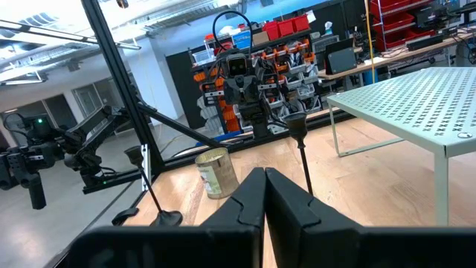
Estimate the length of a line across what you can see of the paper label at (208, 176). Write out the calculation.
Real size ≈ 6.4 cm
Endpoints: (204, 167), (215, 194)
Apparent size = √((215 − 204)² + (194 − 167)²) = 29 px
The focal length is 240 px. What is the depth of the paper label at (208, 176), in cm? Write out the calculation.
Distance from the camera = focal length × real size ÷ apparent size = 240 × 6.4 ÷ 29 = 53.0 cm
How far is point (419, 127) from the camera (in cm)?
24.0
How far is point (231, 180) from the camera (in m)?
0.519
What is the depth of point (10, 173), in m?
0.560
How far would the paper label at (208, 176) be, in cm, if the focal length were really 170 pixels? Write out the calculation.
Distance from the camera = focal length × real size ÷ apparent size = 170 × 6.4 ÷ 29 = 37.5 cm
